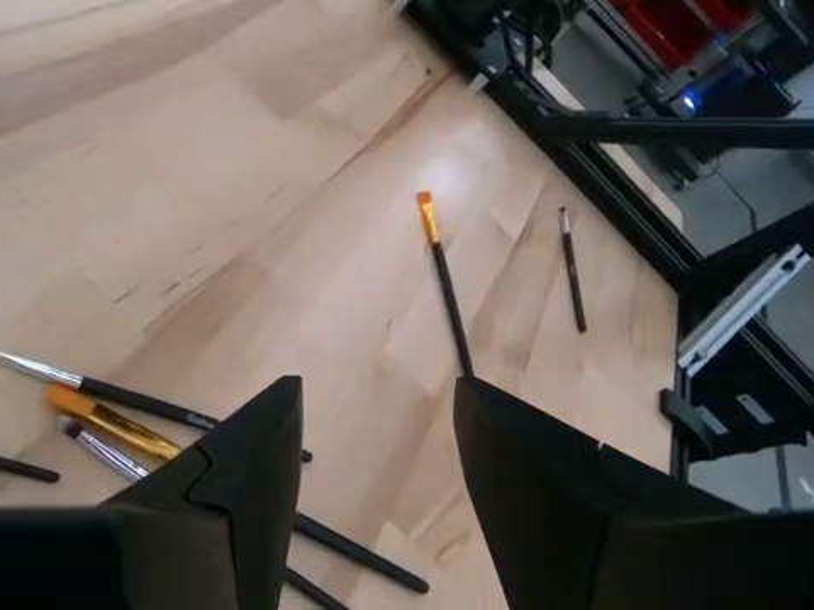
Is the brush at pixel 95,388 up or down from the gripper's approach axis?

You'd move down.

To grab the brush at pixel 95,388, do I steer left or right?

I'm going with left.

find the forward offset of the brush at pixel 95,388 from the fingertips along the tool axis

Approx. 0.095 m.

